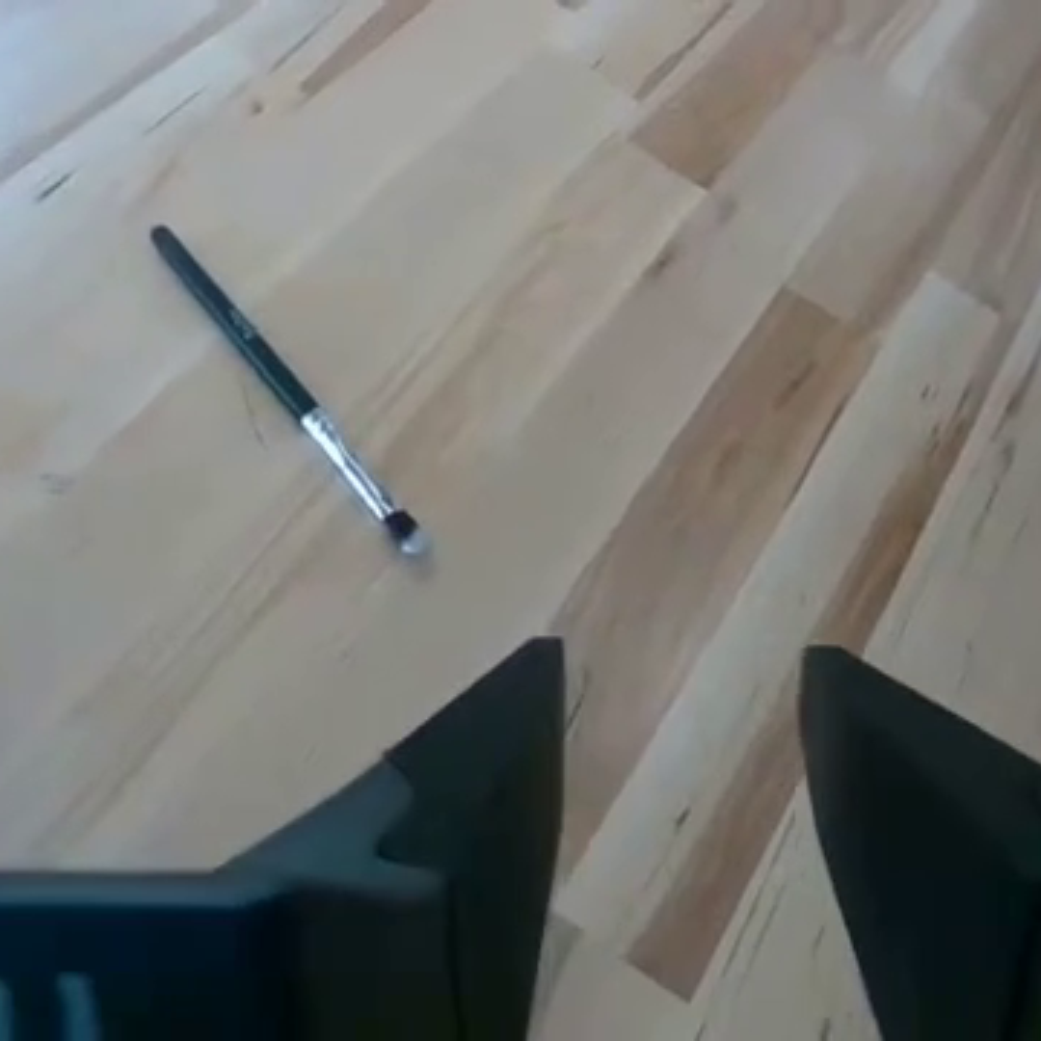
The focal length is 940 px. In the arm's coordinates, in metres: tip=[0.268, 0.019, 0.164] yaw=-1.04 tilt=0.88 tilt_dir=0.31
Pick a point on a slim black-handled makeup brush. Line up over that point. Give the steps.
Slim black-handled makeup brush: at (253, 348)
Spot straight below the gripper: (500, 888)
Gap right in the image ≈ -0.087 m
Gap up in the image ≈ 0.150 m
Image right, in the arm's axes = (cos(yaw), sin(yaw)) = (cos(-1.04), sin(-1.04)) = (0.506, -0.862)
Image up, in the arm's axes = (-sin(yaw), cos(yaw)) = (0.862, 0.506)
Move = gap right * image right + gap up * image up = -0.087 * (0.506, -0.862) + 0.150 * (0.862, 0.506) = (0.085, 0.151) m
Target = tip + move = (0.268, 0.019) + (0.085, 0.151) = (0.353, 0.170) m
Distance to move = sqrt(0.085^2 + 0.151^2) = 0.173 m
Lined up before the move (within 0.02 m)? 0.173 >= 0.02, so no
